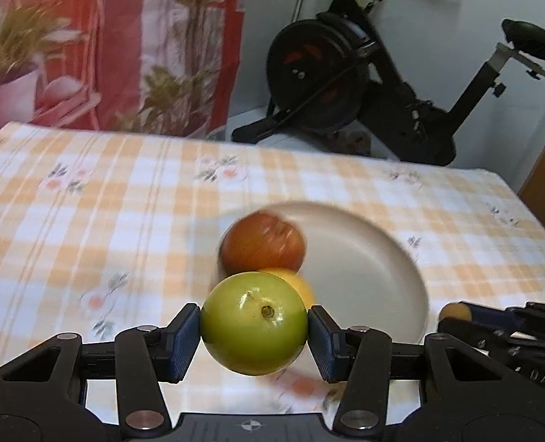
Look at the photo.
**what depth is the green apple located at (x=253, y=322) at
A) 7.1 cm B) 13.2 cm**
B) 13.2 cm

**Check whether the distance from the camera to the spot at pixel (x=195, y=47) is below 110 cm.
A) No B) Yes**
B) Yes

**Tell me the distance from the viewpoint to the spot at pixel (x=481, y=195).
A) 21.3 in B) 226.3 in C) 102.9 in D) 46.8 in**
A) 21.3 in

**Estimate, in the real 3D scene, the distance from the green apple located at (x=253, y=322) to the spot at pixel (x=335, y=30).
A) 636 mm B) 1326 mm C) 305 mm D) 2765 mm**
B) 1326 mm

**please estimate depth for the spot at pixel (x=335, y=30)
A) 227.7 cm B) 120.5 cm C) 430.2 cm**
B) 120.5 cm

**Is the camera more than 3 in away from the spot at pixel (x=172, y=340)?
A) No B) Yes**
B) Yes

